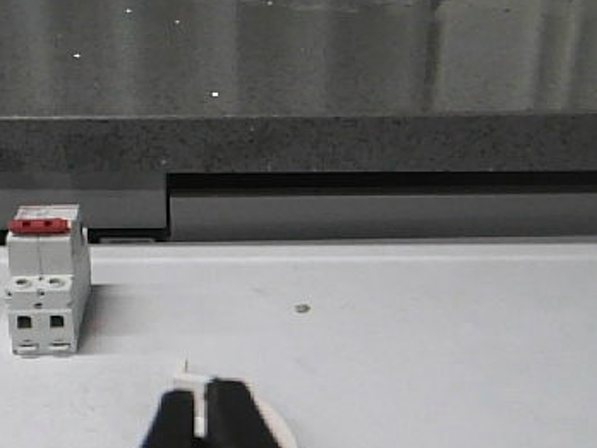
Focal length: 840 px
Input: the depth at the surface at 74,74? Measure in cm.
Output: That's 61.3 cm.
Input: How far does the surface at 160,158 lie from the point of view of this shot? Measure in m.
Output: Its depth is about 0.541 m.
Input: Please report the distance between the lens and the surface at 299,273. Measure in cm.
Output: Maybe 54.8 cm.
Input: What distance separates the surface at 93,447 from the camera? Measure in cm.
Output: 39.1 cm from the camera.
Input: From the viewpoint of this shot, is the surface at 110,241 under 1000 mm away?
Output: yes
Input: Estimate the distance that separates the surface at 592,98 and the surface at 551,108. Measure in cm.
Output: Roughly 3.8 cm.
